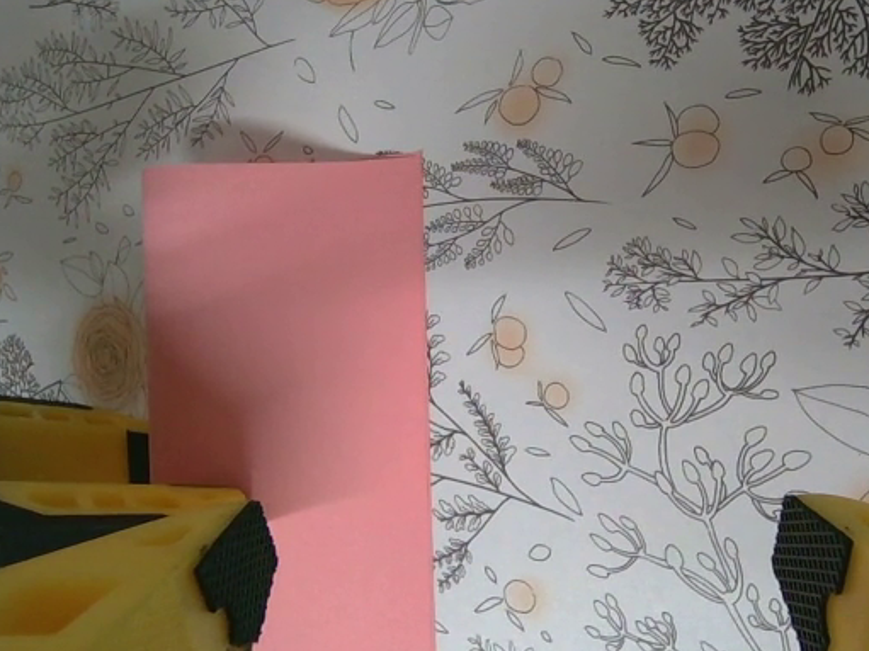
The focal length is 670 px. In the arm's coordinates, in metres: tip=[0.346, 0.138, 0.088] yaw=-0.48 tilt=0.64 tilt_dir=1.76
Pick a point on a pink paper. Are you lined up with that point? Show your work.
Pink paper: pixel (291, 415)
Where the gripper would land, going straight down: (650, 436)
Gap right in the picture ≈ -0.105 m
Gap up in the picture ≈ 0.001 m
Picture right, in the arm's axes = (cos(yaw), sin(yaw)) = (cos(-0.48), sin(-0.48)) = (0.887, -0.462)
Picture up, in the arm's axes = (-sin(yaw), cos(yaw)) = (0.462, 0.887)
Move = gap right × picture right + gap up × picture up = -0.105 × (0.887, -0.462) + 0.001 × (0.462, 0.887) = (-0.093, 0.049) m
New position = tip + move = (0.346, 0.138) + (-0.093, 0.049) = (0.253, 0.187) m
Distance to move = √((-0.093)² + 0.049²) = 0.105 m
Lined up (within 0.02 m)? 0.105 ≥ 0.02, so no
